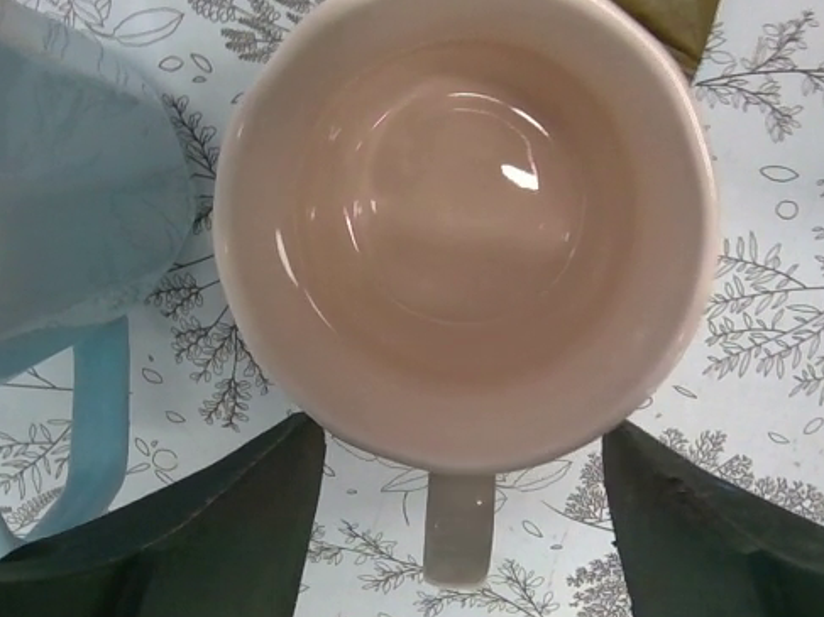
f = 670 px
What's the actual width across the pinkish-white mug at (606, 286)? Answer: 0.086m.
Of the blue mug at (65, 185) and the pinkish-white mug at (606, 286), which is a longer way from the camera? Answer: The pinkish-white mug.
